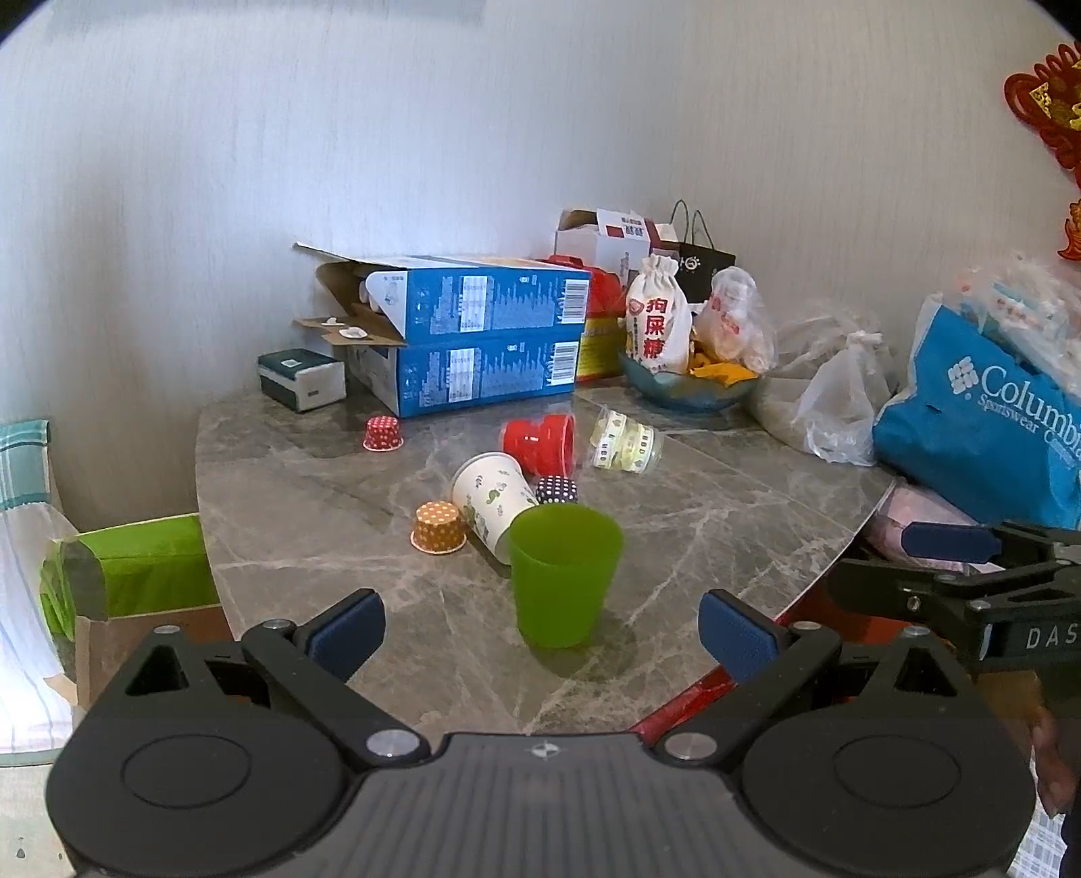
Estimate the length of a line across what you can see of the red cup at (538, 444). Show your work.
True span ≈ 6.1 cm
Endpoints: (538, 420), (538, 477)
Apparent span = 477 − 420 = 57 px
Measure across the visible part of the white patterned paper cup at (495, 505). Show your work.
True span ≈ 6.2 cm
Endpoints: (470, 528), (525, 480)
Apparent span = √((525 − 470)² + (528 − 480)²) = 73 px
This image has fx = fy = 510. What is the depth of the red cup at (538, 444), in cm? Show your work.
Depth = focal length × true span / apparent span = 510 × 6.1 / 57 = 54.6 cm
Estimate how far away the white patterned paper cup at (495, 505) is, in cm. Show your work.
Depth = focal length × true span / apparent span = 510 × 6.2 / 73 = 43.3 cm
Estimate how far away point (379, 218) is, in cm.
76.4
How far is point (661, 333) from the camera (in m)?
0.736
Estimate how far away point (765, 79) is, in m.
0.858
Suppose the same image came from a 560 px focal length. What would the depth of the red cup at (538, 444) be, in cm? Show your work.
Depth = focal length × true span / apparent span = 560 × 6.1 / 57 = 59.9 cm
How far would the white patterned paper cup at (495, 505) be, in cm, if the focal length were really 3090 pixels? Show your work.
Depth = focal length × true span / apparent span = 3090 × 6.2 / 73 = 262.4 cm
